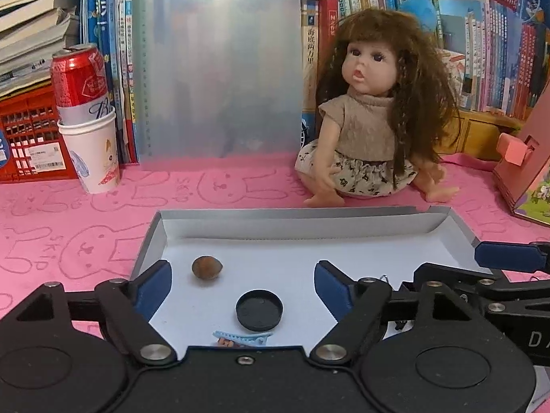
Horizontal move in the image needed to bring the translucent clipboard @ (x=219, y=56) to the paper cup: left.
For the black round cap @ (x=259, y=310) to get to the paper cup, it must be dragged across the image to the left.
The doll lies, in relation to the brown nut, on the right side of it in the image.
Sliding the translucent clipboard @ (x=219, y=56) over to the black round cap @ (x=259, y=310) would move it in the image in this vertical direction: down.
